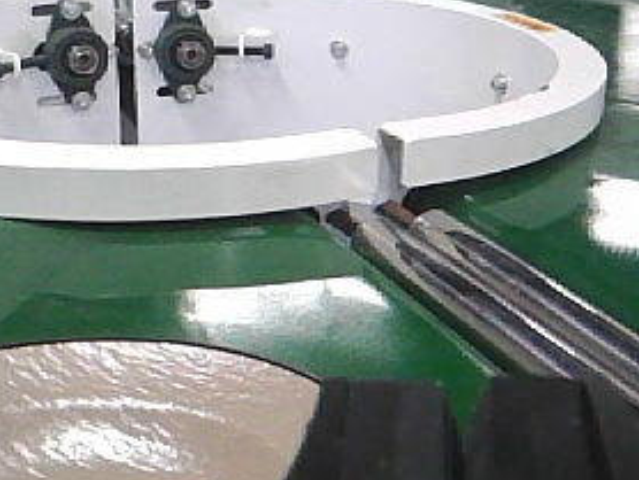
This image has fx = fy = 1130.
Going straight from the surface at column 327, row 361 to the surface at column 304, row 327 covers 0.04 metres.
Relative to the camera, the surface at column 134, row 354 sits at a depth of 0.42 metres.
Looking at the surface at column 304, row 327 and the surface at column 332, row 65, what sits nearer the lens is the surface at column 304, row 327.
